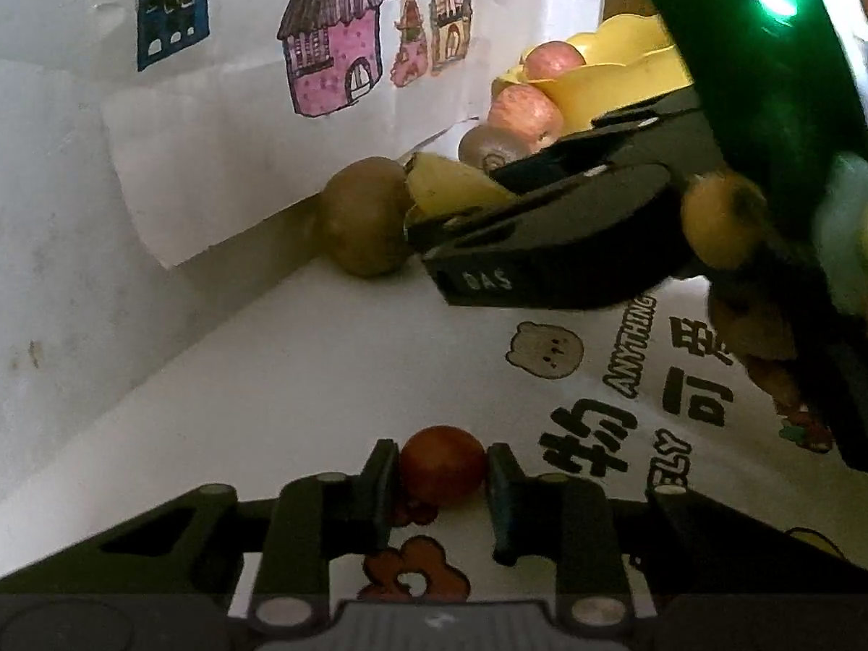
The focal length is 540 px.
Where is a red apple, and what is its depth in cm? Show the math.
Pixel: (443, 458)
Endpoints: (442, 425), (442, 505)
Apparent size = 505 - 425 = 80 px
Real size ≈ 2.3 cm
Distance = focal length * real size / apparent size = 540 * 2.3 / 80 = 15.5 cm
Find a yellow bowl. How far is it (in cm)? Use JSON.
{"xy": [619, 44], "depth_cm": 50.8}
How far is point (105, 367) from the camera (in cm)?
17.6
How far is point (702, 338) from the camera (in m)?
0.249
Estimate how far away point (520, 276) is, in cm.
14.1
